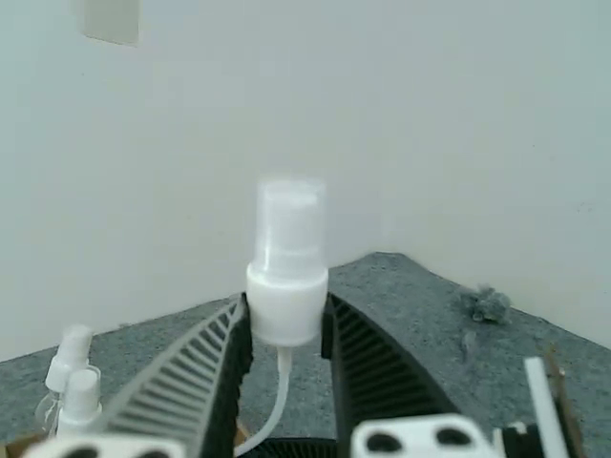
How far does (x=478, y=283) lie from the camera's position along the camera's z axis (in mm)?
745

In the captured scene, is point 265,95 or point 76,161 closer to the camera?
point 76,161

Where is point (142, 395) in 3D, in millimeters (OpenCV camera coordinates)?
(-32, 33, 86)

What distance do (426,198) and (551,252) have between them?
0.225 m

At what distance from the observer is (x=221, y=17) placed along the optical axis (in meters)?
0.504

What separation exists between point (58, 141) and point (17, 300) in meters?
0.173

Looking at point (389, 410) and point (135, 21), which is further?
point (135, 21)

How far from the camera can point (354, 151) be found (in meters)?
0.731

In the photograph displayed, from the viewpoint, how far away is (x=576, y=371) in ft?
1.793

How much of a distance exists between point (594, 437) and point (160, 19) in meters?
0.628

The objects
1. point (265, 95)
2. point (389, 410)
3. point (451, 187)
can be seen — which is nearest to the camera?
point (389, 410)

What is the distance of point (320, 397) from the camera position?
1.504 feet

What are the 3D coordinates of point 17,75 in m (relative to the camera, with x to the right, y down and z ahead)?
(-0.262, -0.142, 0.394)

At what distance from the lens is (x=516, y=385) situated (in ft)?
1.682

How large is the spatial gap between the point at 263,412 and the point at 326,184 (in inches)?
15.41

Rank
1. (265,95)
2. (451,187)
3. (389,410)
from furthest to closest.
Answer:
1. (451,187)
2. (265,95)
3. (389,410)

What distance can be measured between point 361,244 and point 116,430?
765mm

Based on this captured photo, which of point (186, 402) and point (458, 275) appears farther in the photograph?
point (458, 275)

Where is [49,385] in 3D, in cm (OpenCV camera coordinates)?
(-16.5, 10.0, 27.9)

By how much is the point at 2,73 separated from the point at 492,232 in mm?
682

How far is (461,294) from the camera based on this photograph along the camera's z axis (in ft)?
2.228

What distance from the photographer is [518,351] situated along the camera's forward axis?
58.1 cm

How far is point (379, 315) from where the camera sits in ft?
2.094
